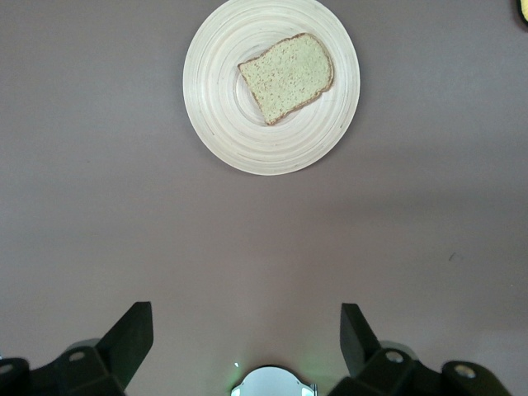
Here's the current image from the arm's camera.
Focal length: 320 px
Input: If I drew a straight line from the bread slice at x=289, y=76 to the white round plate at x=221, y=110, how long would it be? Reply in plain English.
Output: The actual distance between the bread slice at x=289, y=76 and the white round plate at x=221, y=110 is close to 5.3 in.
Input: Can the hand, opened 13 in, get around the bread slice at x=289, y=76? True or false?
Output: true
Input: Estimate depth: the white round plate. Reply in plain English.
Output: Relative to the camera, the white round plate sits at a depth of 22.9 in.
